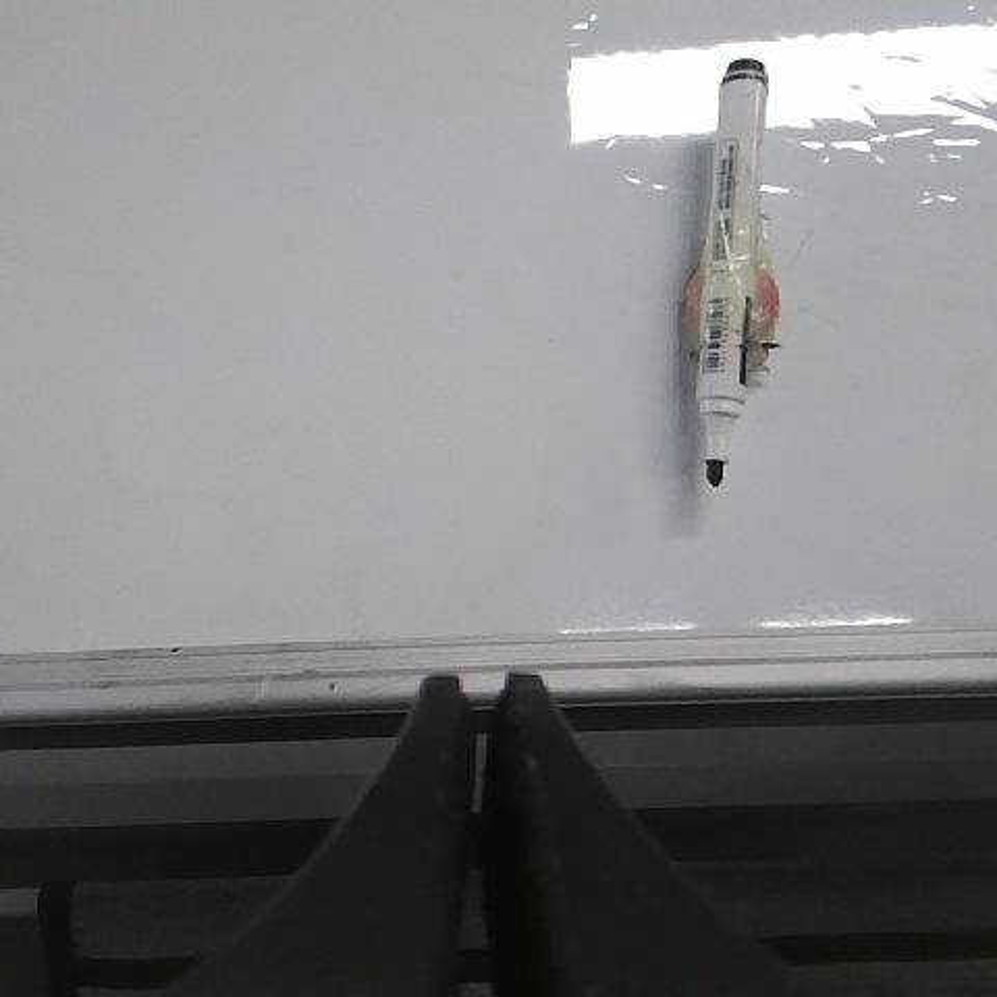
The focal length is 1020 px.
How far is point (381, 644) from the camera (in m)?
0.311
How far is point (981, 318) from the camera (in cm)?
33.6
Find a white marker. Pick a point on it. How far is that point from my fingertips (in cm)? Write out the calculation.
Where the fingertips would meet: pixel (479, 748), depth ≈ 11.6 cm
White marker: pixel (734, 233), depth ≈ 33.5 cm
Ahead = object depth − fingertip depth = 33.5 − 11.6 = 21.9 cm
Right of the fingertips ≈ 8.2 cm
Down from the fingertips ≈ -10.6 cm
Distance = √(ahead² + right² + down²) = √(21.9² + 8.2² + (-10.6)²) = 25.7 cm
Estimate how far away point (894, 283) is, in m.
0.338
